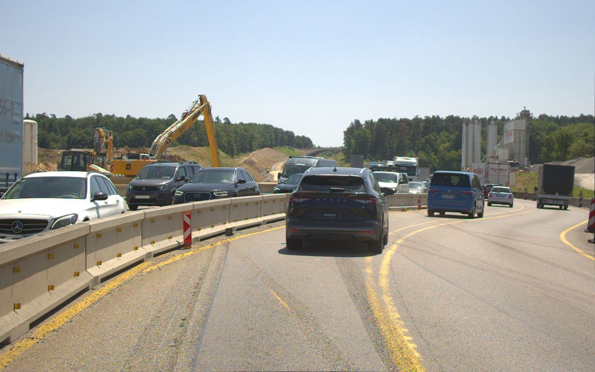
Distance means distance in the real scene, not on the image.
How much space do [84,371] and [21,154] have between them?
1696cm

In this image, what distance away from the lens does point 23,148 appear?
24232mm

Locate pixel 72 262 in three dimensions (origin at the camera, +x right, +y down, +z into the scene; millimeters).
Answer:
(-2502, 892, 11933)

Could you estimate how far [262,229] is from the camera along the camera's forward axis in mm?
26588

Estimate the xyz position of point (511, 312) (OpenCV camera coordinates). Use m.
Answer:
(2.43, 1.46, 11.94)

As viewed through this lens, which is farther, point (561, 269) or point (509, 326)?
point (561, 269)

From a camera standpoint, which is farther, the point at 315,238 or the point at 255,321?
the point at 315,238

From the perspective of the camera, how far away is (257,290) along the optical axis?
13198 mm

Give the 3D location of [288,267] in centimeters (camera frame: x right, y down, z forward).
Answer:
(-10, 132, 1664)

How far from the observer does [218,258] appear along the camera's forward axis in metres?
17.9

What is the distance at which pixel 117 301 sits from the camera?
12.0 meters

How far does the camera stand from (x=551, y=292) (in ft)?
47.8

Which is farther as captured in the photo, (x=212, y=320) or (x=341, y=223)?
(x=341, y=223)

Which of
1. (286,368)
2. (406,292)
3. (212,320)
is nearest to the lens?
(286,368)

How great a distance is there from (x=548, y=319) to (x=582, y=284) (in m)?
4.45

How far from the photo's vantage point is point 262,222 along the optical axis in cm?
2783

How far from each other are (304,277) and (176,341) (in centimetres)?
579

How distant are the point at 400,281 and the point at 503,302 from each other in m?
2.36

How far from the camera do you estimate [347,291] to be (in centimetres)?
1357

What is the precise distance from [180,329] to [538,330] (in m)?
3.59

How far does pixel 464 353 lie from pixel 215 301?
3741 mm

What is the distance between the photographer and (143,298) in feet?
40.3

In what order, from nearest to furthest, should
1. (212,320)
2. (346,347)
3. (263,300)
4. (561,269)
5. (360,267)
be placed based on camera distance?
1. (346,347)
2. (212,320)
3. (263,300)
4. (360,267)
5. (561,269)
